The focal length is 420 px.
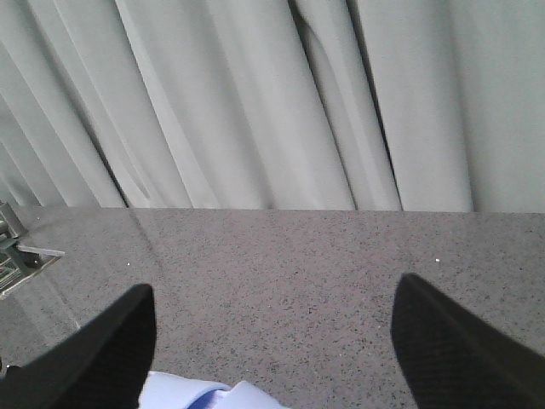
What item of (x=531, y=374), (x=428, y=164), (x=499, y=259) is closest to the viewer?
(x=531, y=374)

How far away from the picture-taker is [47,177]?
3.792ft

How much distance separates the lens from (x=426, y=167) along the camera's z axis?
0.568 meters

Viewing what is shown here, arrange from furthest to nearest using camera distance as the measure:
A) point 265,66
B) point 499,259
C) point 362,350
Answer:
point 265,66
point 499,259
point 362,350

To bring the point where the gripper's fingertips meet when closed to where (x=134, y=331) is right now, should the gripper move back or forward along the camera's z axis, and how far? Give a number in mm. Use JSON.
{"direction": "back", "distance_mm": 21}

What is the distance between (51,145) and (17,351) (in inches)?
23.13

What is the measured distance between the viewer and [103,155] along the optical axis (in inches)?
39.15

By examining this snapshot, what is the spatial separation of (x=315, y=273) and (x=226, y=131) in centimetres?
31.2

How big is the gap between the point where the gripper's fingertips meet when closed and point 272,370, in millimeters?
348

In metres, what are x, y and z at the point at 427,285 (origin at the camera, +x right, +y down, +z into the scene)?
(0.038, 0.023, 0.106)

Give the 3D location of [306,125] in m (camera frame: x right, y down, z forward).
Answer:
(0.047, -0.106, 0.632)

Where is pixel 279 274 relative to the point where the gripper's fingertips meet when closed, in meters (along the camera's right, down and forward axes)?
(0.005, 0.077, 0.457)

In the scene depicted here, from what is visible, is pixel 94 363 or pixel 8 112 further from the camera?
pixel 8 112

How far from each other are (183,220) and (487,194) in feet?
1.794

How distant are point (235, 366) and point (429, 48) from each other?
42.5 centimetres

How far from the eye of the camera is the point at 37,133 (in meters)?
1.043

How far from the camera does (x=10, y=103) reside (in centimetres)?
102.3

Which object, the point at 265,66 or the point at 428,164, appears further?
the point at 265,66

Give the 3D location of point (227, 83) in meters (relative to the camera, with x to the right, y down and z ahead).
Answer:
(-0.081, -0.189, 0.702)

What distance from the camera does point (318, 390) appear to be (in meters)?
0.393

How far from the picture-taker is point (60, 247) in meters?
0.917

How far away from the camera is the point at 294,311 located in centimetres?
50.1

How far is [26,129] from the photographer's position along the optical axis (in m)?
1.050

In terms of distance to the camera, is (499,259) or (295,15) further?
(295,15)

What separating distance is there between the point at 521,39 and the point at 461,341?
0.490 m

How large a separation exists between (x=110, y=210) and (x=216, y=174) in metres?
0.398

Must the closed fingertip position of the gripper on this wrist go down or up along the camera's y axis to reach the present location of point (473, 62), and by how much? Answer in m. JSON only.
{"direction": "up", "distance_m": 0.191}
